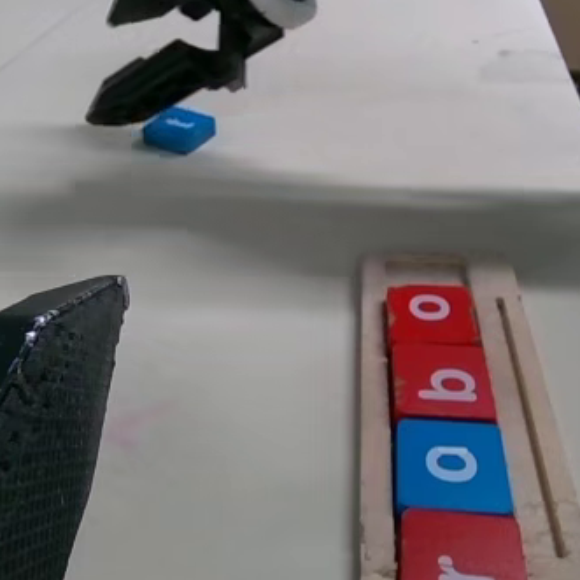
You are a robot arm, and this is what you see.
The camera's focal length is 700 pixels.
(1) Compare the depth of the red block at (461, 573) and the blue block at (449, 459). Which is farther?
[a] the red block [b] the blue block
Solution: b
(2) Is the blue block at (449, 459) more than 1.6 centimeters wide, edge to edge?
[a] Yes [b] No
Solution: a
